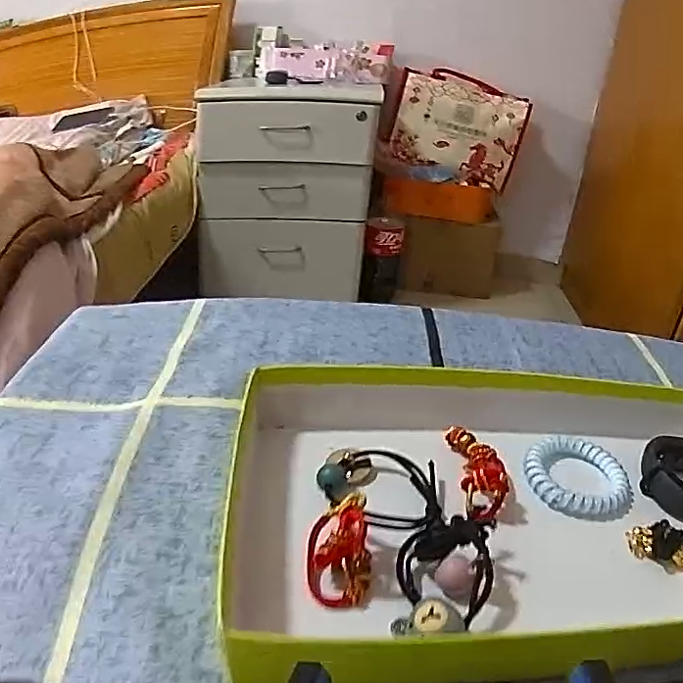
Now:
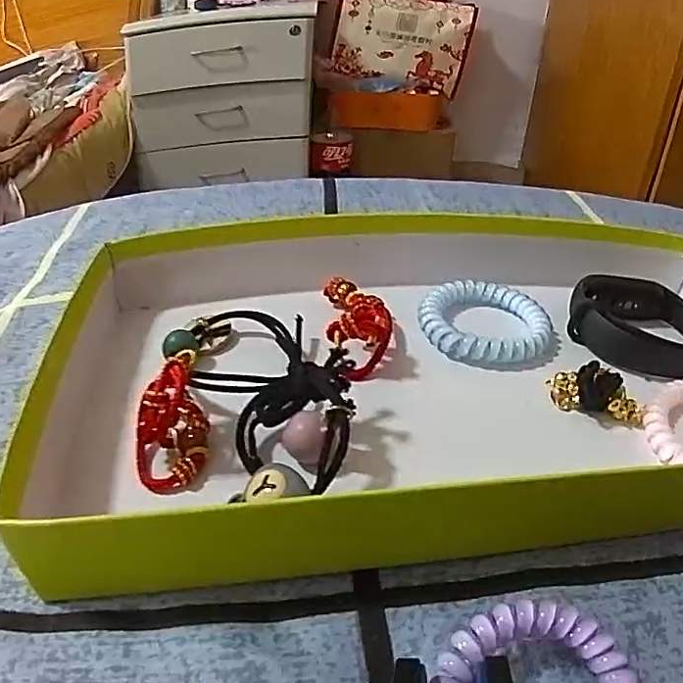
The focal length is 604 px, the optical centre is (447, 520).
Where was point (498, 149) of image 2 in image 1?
[539, 244]
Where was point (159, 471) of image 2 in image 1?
[328, 589]
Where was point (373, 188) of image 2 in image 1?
[468, 325]
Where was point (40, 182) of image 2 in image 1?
[110, 239]
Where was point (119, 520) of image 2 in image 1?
[330, 642]
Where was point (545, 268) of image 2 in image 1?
[622, 424]
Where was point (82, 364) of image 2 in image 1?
[248, 484]
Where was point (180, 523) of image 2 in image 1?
[379, 649]
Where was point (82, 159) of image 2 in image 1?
[149, 219]
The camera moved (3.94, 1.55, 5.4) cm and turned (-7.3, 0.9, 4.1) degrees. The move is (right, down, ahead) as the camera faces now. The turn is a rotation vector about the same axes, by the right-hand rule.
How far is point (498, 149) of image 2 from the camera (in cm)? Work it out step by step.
Same point in image 1: (539, 244)
Lens distortion: too large to triangulate
Estimated depth ≈ 154.8 cm
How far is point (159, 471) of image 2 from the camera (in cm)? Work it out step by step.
Same point in image 1: (328, 589)
Lens distortion: too large to triangulate
Estimated depth ≈ 16.5 cm
